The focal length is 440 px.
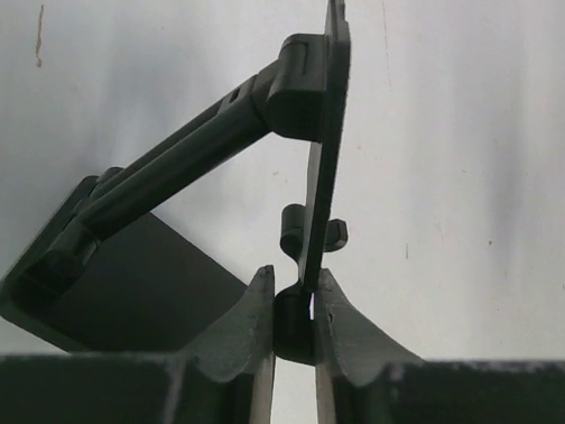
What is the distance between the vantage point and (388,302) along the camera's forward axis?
0.962ft

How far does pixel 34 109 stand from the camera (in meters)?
0.18

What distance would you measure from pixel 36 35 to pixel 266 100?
0.453 ft

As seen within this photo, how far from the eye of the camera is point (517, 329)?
38.4cm

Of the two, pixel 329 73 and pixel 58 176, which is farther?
pixel 58 176

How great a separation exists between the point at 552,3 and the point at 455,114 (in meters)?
0.22

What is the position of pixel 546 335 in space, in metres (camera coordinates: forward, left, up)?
(0.415, -0.259, -0.122)

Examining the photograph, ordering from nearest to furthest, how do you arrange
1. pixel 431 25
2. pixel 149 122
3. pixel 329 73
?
1. pixel 329 73
2. pixel 149 122
3. pixel 431 25

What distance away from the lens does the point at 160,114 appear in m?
0.21

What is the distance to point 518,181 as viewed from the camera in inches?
15.45

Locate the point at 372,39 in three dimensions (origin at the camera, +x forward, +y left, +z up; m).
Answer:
(0.292, -0.061, 0.116)

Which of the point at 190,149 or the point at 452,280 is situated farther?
the point at 452,280

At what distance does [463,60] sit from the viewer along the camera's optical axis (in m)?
0.35

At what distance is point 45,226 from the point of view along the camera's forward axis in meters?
0.18

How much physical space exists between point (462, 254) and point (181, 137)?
282 millimetres

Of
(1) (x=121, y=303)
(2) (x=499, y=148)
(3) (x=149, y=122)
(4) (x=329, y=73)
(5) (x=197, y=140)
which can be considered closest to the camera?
(4) (x=329, y=73)

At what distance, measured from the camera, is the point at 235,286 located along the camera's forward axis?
0.726 feet

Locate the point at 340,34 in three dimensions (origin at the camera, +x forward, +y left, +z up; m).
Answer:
(0.085, -0.011, 0.035)

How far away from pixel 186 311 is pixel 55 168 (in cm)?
8.2

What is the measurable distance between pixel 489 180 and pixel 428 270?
109 millimetres

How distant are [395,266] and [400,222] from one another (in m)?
0.03

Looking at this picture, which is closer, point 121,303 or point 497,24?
point 121,303

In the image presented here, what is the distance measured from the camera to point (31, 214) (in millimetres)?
181
